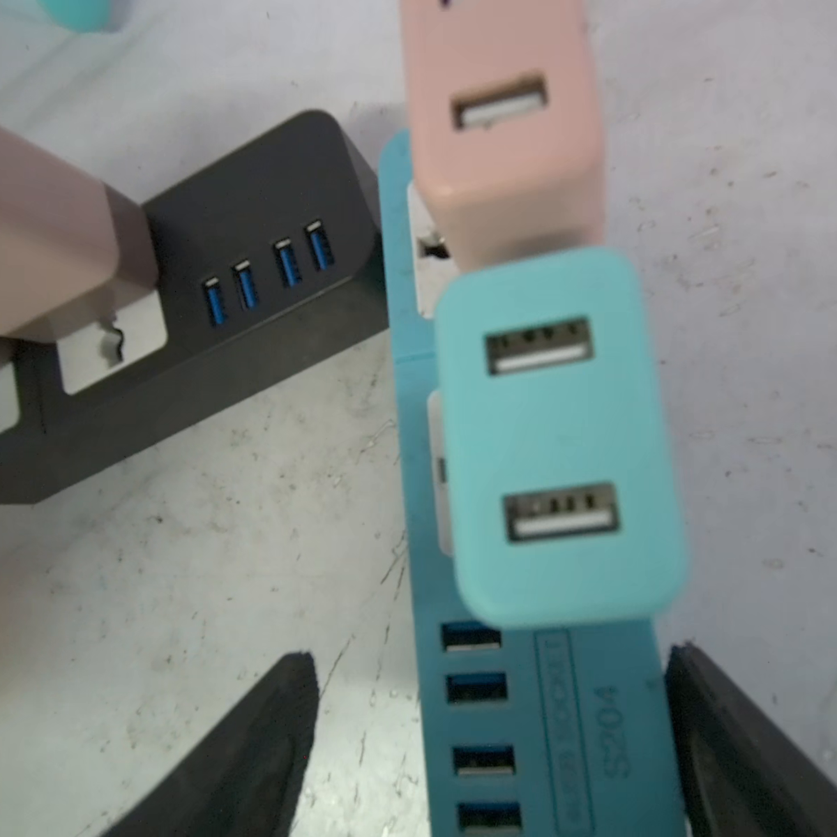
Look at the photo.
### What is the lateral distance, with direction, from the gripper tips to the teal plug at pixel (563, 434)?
Right: 10 millimetres.

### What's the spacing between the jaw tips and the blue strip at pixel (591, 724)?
24 millimetres.

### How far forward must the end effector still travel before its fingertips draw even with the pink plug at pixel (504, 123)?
7 millimetres.

